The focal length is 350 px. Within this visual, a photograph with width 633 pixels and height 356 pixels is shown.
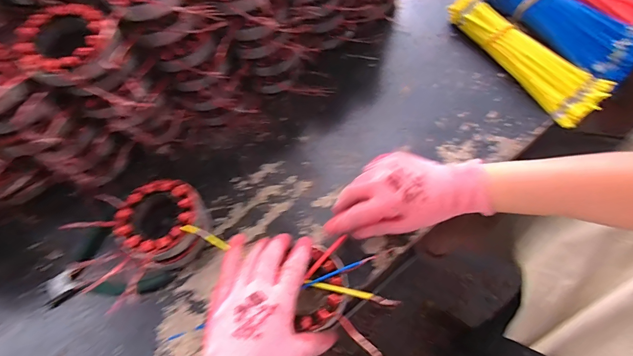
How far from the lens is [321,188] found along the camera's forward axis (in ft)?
1.457

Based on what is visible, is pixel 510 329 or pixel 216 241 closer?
pixel 216 241

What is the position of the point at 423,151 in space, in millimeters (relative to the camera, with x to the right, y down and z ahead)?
(136, -34, 450)

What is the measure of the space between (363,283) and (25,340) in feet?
1.256

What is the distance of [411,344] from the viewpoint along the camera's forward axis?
2.811 ft

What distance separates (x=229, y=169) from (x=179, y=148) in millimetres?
70

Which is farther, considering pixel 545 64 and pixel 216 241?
pixel 545 64

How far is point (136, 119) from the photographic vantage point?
418 mm

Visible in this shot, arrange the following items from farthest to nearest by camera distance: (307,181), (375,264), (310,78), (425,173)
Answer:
(310,78), (307,181), (375,264), (425,173)

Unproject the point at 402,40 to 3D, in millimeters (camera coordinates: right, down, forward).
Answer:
(132, -211, 542)

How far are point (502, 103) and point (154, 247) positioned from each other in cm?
45.6

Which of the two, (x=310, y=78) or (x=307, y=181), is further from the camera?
(x=310, y=78)

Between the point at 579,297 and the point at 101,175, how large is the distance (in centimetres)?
60.7

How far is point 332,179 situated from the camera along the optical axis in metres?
0.447

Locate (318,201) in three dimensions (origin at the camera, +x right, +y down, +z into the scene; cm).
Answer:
(0.2, 2.8, 43.7)

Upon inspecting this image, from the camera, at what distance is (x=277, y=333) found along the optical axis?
0.969 ft

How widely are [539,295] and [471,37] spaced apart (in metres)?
0.359

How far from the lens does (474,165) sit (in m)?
0.358

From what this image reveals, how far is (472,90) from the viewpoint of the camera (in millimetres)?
479

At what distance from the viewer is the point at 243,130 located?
486 mm

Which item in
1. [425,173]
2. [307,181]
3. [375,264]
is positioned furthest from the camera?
[307,181]

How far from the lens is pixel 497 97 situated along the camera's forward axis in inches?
18.53

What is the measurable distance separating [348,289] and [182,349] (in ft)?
0.614
